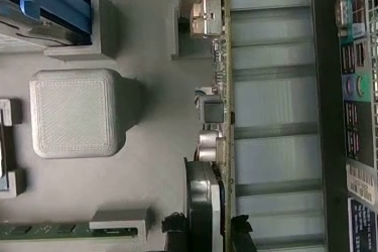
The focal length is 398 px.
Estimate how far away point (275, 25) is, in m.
0.270
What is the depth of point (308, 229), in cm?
27.7
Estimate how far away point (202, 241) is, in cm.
13.9
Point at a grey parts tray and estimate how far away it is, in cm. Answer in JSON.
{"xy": [136, 66], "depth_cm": 26.7}
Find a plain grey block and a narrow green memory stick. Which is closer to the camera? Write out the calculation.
Plain grey block: at (75, 114), depth ~ 12.7 cm
Narrow green memory stick: at (30, 231), depth ~ 25.7 cm
Compare the depths: 12.7 < 25.7
Answer: plain grey block
